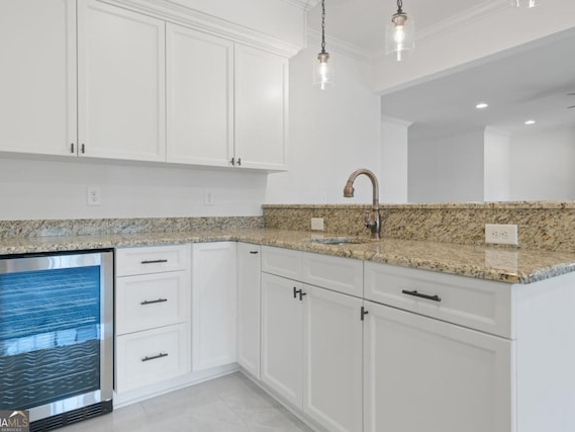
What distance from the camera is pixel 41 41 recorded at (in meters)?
1.84

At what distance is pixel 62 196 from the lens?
2199 mm

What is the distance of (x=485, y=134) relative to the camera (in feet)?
21.9

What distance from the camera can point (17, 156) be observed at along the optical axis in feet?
6.40

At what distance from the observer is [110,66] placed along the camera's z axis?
6.66 ft

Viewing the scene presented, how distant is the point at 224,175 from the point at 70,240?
124 centimetres

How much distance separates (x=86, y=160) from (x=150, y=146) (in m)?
0.40

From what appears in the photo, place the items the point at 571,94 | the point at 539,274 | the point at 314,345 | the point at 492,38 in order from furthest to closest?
1. the point at 571,94
2. the point at 492,38
3. the point at 314,345
4. the point at 539,274

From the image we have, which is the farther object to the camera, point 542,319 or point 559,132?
point 559,132

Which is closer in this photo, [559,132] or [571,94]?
[571,94]

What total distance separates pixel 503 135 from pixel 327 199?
5602mm

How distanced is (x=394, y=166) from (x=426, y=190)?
2296 mm

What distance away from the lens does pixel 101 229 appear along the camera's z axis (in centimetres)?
232

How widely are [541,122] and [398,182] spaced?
313cm

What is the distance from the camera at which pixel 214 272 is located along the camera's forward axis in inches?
85.0

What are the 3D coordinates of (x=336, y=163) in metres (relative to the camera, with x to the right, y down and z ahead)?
(0.48, -0.52, 3.52)

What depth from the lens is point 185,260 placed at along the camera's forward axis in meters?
2.05

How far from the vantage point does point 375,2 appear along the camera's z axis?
106 inches

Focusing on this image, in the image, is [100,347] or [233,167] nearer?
[100,347]

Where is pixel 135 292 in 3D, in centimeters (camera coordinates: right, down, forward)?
(-82, 41, 190)

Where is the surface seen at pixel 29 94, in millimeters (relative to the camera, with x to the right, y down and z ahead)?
(-1326, -624, 1819)

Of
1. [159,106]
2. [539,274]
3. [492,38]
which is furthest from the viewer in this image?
[492,38]

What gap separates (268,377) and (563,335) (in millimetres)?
1378
